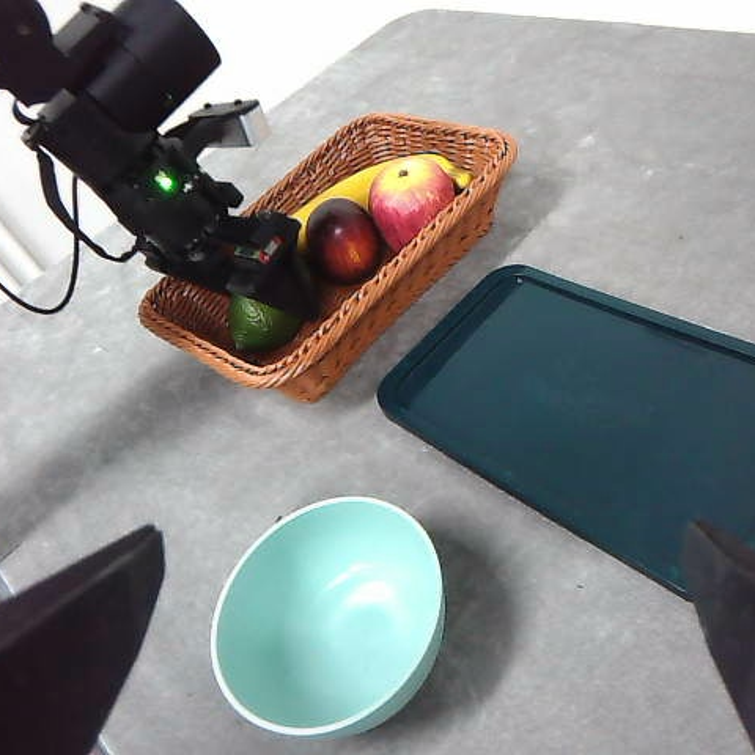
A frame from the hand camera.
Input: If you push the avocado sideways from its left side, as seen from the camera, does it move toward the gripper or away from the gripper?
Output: toward the gripper
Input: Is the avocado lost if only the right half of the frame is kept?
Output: yes
